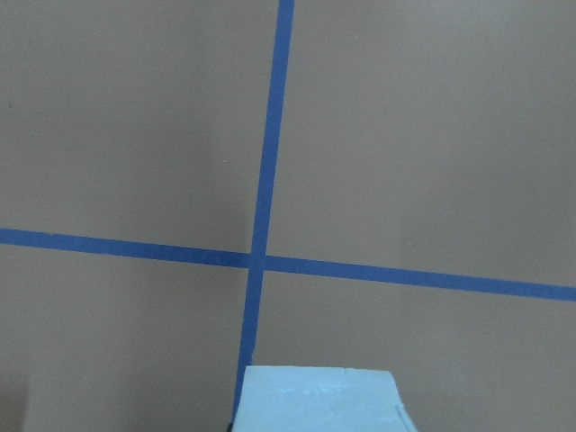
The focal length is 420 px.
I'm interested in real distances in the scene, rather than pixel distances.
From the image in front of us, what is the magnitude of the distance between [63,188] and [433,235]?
0.24 metres

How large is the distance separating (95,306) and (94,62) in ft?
0.51

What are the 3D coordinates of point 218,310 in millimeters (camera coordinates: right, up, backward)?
(-46, -61, -277)

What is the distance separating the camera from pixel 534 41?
28.4 centimetres

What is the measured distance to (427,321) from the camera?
0.29m

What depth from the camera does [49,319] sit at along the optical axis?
0.883 feet

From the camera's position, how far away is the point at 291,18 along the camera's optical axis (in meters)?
0.27

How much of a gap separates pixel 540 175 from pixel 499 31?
0.10m

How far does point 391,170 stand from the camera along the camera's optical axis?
0.922 ft

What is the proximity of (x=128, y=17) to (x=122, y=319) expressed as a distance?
0.636ft

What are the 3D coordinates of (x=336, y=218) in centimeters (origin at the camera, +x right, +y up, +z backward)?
(3.2, 0.0, -28.0)

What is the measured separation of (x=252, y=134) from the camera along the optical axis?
27.3cm

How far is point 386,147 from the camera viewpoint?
0.28 m

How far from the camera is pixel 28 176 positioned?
0.867 ft

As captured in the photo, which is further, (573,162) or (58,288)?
(573,162)

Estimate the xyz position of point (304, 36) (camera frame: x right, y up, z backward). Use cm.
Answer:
(1.1, 11.8, -27.3)

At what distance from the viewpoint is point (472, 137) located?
0.28 meters

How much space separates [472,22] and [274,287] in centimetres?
22.2

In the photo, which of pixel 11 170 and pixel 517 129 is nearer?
pixel 11 170

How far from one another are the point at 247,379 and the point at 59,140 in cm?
20.4
